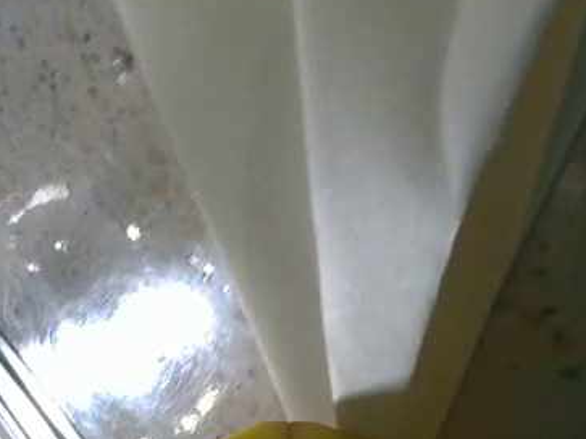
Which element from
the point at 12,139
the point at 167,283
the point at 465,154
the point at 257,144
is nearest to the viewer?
the point at 465,154

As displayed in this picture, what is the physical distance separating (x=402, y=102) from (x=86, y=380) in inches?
5.10

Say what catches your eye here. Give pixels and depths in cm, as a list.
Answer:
- paper [378, 70]: 6.7 cm

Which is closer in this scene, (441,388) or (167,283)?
(441,388)

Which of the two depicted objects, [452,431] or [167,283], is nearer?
[452,431]

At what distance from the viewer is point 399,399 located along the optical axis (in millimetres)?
81

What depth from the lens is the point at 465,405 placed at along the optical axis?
0.247 feet

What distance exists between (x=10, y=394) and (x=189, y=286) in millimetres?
149

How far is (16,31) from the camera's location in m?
0.126

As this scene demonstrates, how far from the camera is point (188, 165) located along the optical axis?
9.9 centimetres

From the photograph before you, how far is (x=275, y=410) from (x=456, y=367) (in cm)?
4.1

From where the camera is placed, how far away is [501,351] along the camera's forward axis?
0.227 ft

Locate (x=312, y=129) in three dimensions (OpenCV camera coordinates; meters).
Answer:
(0.002, -0.011, 0.077)

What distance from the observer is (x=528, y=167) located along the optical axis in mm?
60

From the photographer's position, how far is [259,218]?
0.090m

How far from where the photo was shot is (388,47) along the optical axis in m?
0.065

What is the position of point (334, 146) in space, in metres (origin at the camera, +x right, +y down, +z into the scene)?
(0.005, -0.009, 0.075)
